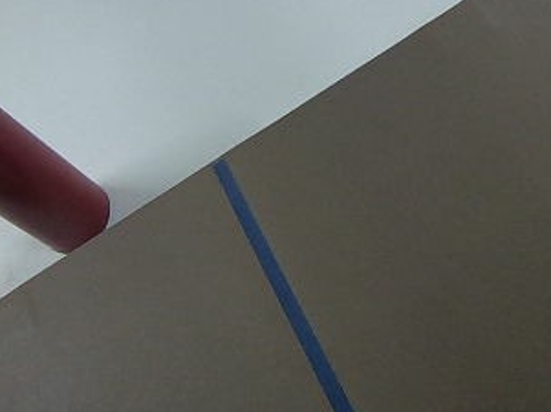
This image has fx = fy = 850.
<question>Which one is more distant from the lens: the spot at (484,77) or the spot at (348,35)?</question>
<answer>spot at (348,35)</answer>
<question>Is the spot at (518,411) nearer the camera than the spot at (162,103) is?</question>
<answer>yes</answer>
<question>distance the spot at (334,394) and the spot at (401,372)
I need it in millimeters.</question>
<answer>41</answer>
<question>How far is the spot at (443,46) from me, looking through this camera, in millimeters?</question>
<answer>566</answer>
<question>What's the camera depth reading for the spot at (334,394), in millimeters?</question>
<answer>494</answer>
